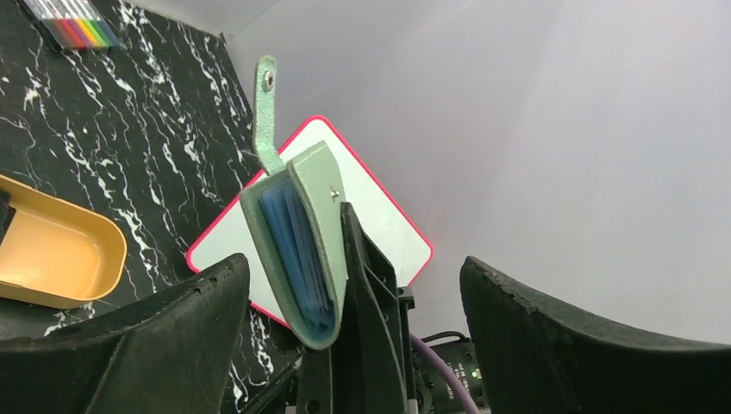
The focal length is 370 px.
How far does the golden tin near [53, 254] lie from the point of view of this shot, in mm? No need to be exact. Just the number.
Answer:
402
Tell me whether pixel [615, 115] is closer to the camera than pixel [218, 292].
Answer:
No
Who's farther from the camera here, pixel [681, 116] or pixel [581, 314]?
Answer:
pixel [681, 116]
